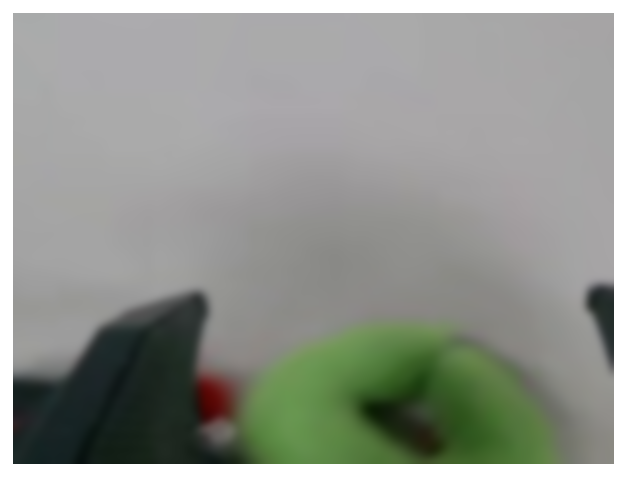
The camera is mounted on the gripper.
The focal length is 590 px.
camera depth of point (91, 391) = 6.7 cm
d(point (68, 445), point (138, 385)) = 1.3 cm
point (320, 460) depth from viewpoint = 13.2 cm
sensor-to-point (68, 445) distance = 6.0 cm
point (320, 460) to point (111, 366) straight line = 7.5 cm
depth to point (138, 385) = 7.3 cm
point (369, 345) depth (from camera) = 14.8 cm
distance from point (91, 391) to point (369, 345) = 9.1 cm
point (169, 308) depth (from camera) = 8.9 cm
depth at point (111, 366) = 7.1 cm
